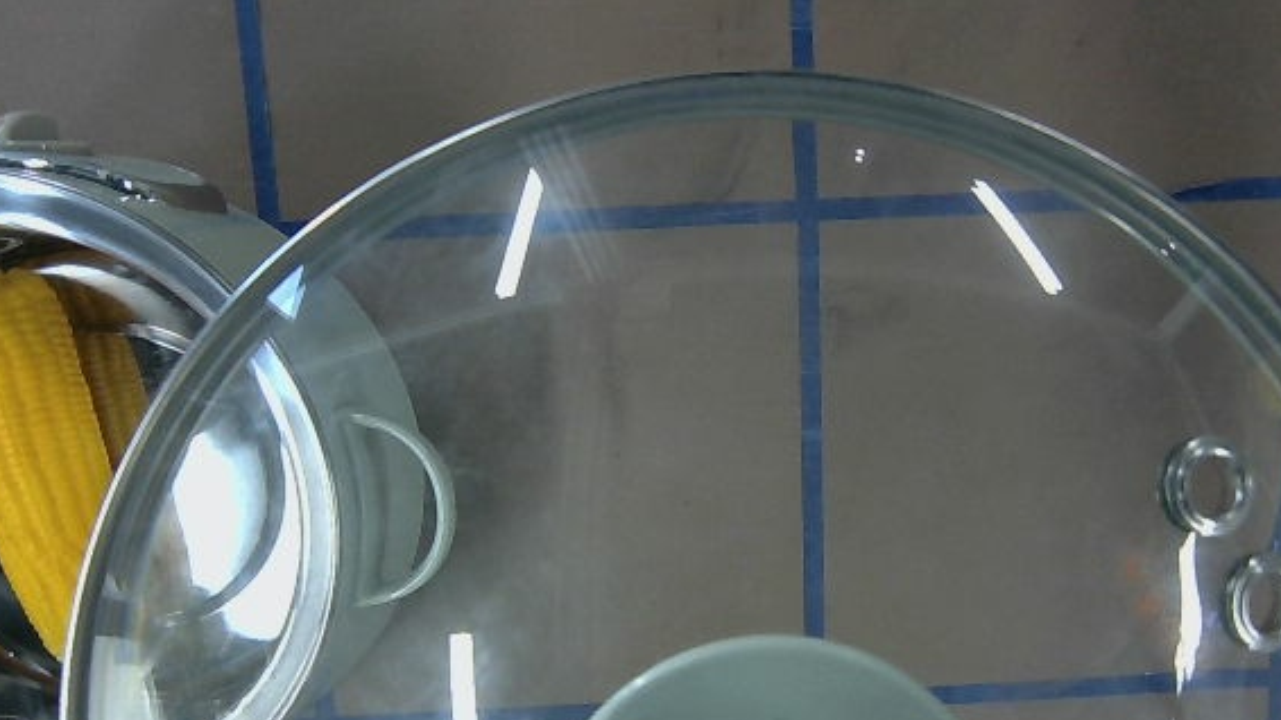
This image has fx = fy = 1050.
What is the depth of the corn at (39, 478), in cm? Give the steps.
Real span ≈ 14.0 cm
Opposite edges: (39, 277), (39, 635)
Span in the image = 635 - 277 = 358 px
Distance = focal length × real span / span in the image = 1050 × 14.0 / 358 = 41.1 cm
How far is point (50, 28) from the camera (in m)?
0.454
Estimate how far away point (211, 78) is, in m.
0.460
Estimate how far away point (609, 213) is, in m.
0.451
